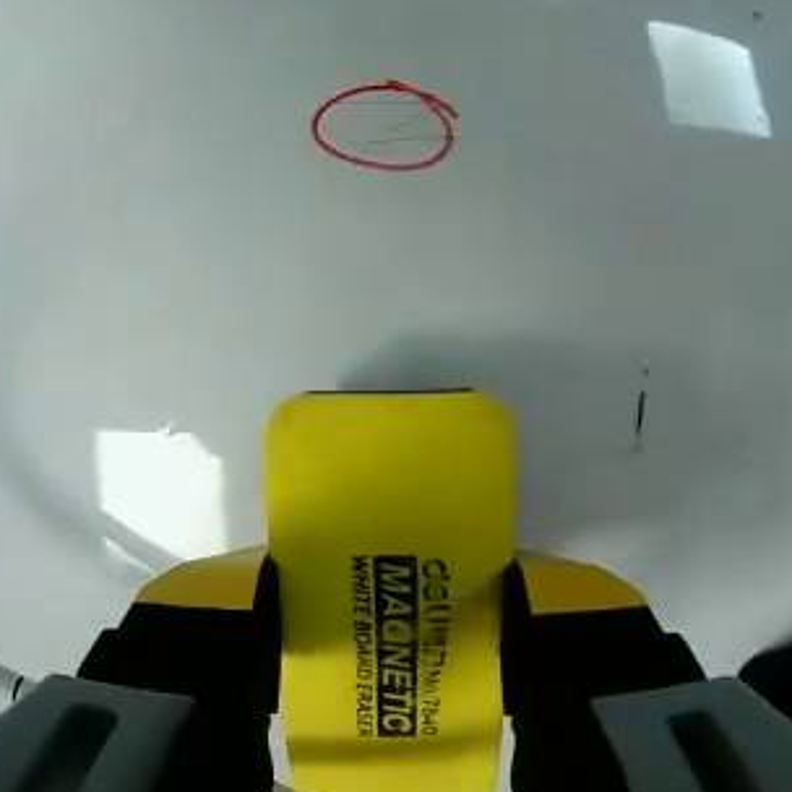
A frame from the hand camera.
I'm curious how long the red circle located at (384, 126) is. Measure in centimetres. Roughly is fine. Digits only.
4
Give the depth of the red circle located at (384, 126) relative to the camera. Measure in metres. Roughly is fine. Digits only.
0.15
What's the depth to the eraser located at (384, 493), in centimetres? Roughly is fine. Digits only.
10
